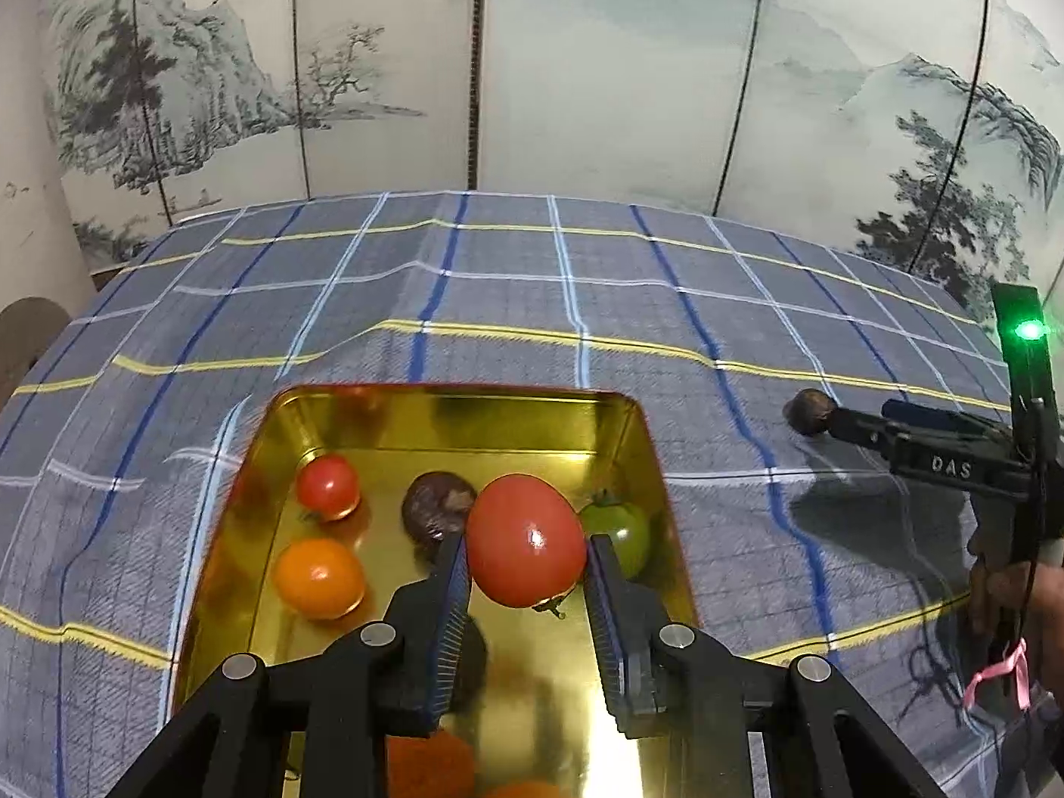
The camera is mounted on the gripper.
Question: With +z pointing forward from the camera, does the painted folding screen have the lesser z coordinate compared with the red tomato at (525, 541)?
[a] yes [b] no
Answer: b

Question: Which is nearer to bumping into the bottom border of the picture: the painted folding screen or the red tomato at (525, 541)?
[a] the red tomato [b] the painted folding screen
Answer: a

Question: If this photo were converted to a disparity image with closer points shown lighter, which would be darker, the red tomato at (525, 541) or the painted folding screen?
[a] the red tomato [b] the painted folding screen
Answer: b

